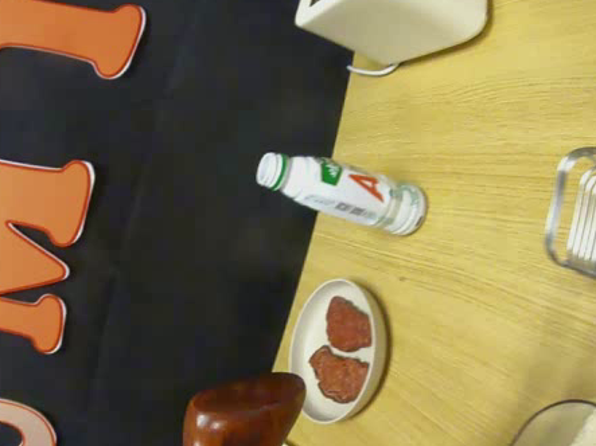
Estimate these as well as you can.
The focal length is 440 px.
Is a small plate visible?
yes

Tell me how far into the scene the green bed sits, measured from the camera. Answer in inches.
No green bed in view, so I can't say.

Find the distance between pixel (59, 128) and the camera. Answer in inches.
24.2 inches

